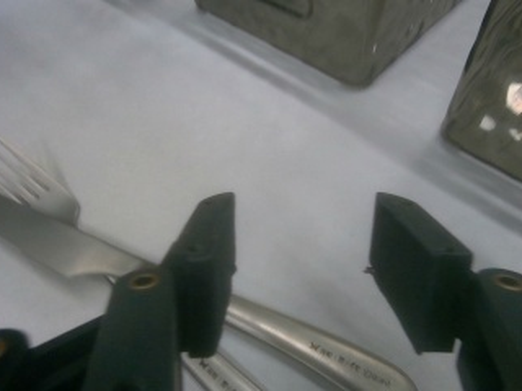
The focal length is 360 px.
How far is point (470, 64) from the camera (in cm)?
13.7
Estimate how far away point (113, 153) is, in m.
0.194
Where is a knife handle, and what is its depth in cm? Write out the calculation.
Location: (345, 364)
Opposite edges: (311, 367), (327, 335)
Apparent span = sqrt((327 - 311)**2 + (367 - 335)**2) = 36 px
True span ~ 1.2 cm
Depth = focal length * true span / apparent span = 360 * 1.2 / 36 = 12.0 cm
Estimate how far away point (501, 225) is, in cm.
14.9
